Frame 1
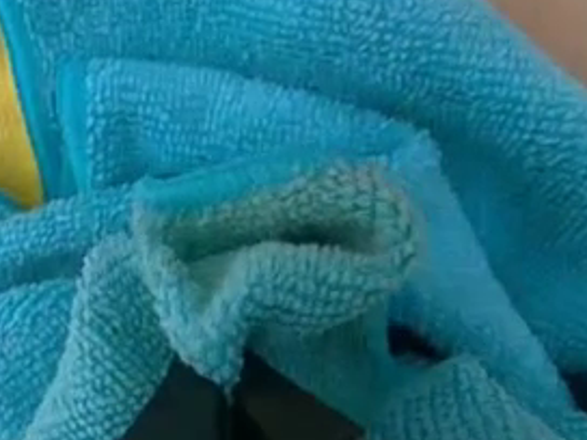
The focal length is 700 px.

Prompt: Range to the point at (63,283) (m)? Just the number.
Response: 0.123

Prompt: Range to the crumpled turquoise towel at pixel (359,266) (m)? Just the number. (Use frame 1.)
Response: 0.100

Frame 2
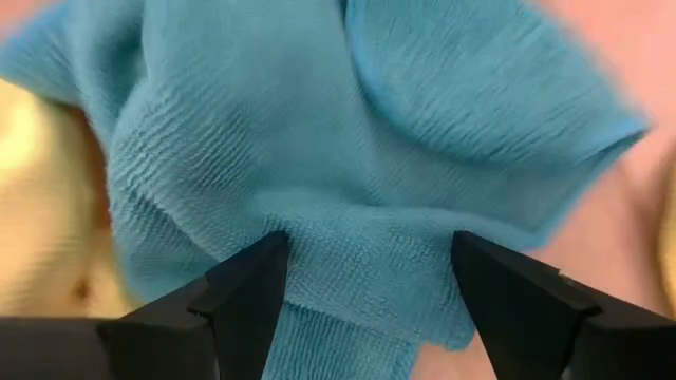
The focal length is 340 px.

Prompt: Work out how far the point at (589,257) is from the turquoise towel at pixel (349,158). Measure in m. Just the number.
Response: 0.087

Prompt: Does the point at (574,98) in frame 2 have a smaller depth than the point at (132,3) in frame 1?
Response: Yep.

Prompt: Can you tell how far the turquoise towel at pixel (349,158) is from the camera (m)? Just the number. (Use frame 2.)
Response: 0.114

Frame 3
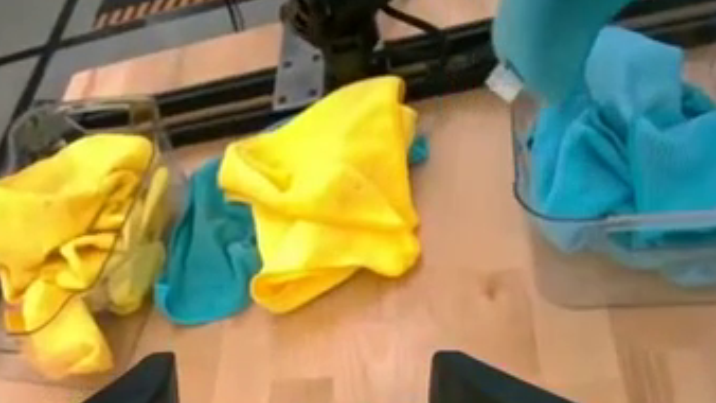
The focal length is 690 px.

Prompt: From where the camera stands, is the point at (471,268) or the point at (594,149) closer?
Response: point at (594,149)

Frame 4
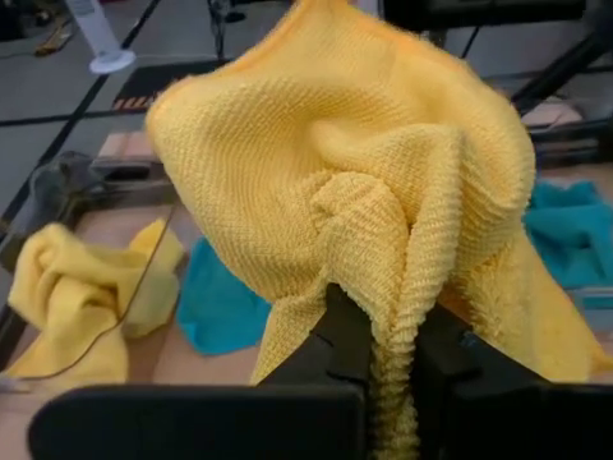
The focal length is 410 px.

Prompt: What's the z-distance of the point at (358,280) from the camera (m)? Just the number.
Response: 0.088

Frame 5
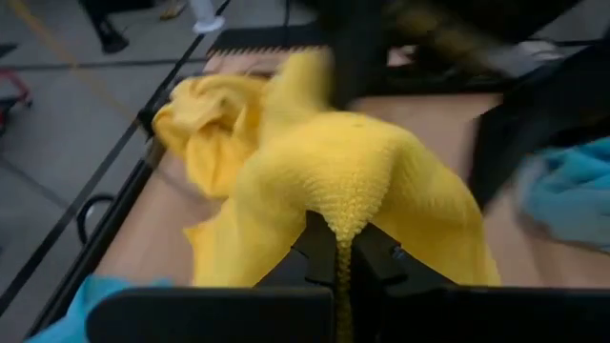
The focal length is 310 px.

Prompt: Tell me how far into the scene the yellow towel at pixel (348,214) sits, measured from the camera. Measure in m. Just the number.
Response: 0.087

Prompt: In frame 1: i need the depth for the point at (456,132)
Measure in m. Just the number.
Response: 0.126

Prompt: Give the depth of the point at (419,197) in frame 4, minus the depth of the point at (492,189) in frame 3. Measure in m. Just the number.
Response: -0.491

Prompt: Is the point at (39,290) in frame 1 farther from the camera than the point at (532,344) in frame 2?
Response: Yep.

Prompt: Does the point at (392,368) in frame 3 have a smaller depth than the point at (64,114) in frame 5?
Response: Yep.

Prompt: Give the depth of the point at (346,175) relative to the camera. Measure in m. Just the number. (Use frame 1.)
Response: 0.107

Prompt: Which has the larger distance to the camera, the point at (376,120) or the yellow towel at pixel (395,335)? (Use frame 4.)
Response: point at (376,120)

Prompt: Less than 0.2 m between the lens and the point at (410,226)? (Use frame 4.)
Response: Yep.

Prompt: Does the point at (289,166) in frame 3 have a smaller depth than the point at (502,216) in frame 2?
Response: Nope.

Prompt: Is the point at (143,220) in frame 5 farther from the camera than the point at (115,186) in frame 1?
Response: Yep.

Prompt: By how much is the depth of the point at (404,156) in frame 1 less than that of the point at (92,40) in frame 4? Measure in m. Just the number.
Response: 2.848

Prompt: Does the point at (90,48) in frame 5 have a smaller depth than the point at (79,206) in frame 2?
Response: Nope.

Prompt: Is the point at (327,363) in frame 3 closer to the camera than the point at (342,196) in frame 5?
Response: Nope.

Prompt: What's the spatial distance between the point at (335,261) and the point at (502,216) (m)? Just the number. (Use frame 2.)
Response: 0.058

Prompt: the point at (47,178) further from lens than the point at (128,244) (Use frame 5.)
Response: Yep.

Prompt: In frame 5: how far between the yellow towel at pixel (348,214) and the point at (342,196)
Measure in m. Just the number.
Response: 0.006

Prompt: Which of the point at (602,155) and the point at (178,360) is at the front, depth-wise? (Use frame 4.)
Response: point at (178,360)

